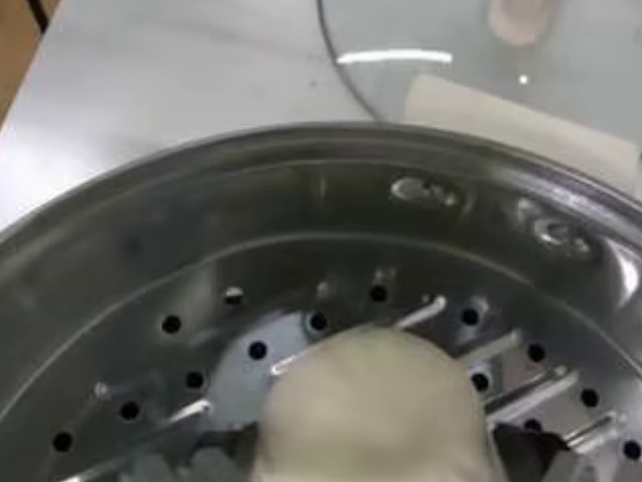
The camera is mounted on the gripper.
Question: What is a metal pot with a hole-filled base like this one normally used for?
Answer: Steaming food

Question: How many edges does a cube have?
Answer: Twelve

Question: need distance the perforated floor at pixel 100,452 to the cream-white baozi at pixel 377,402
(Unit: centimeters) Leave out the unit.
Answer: 9.8

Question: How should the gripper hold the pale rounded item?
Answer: Hold it gently and evenly from both sides so it doesn't get squashed.

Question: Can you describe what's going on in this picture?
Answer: A gripper is over a round metal pot with holes in its bottom, with a smooth, pale, rounded object at its jaws. The pot sits on a light, marbled surface. Behind it is a clear, glassy item with a dark curved edge.

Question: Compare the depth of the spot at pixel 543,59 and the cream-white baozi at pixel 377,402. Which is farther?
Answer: spot at pixel 543,59

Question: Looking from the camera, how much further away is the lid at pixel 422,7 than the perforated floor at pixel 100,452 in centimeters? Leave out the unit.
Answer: 23.4

